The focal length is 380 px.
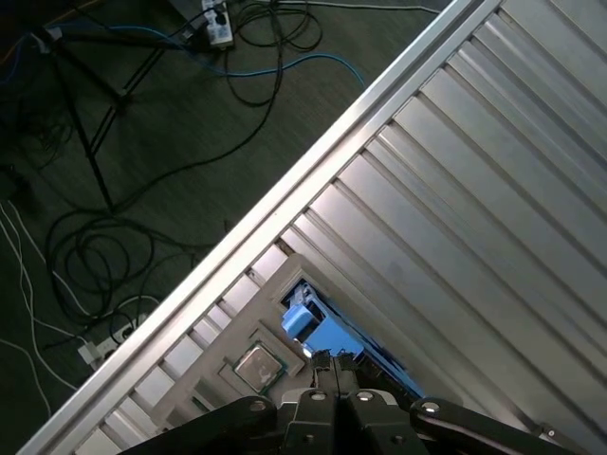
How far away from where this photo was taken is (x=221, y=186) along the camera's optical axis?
1184mm

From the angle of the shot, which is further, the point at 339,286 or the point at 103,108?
the point at 103,108

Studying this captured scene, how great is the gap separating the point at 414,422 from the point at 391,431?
1.8cm

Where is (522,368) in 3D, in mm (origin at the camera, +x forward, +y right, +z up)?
(358, 211, -131)

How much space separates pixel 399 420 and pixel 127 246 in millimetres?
1223

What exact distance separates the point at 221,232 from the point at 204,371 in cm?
86.2

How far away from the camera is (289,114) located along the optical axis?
1199mm

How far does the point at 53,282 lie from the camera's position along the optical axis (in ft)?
3.853

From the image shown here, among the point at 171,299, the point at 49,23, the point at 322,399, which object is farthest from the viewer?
the point at 49,23

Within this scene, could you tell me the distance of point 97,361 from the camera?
113.1 centimetres

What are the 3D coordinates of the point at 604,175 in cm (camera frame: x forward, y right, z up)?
(36.7, 29.8, 5.6)

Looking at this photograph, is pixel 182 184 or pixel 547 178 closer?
pixel 547 178

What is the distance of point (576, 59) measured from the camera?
37.1 cm

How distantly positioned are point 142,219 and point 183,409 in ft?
3.110

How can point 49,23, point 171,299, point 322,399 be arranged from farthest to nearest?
point 49,23
point 171,299
point 322,399

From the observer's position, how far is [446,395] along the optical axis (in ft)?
1.156

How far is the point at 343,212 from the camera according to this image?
1.183ft

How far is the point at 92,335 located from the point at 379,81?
118.7cm

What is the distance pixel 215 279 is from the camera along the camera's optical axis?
356 mm

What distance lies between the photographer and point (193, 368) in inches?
13.54

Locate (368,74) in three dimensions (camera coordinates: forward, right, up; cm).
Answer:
(121.3, 21.1, 51.2)

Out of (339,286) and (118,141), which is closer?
(339,286)

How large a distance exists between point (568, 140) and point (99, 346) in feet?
4.141
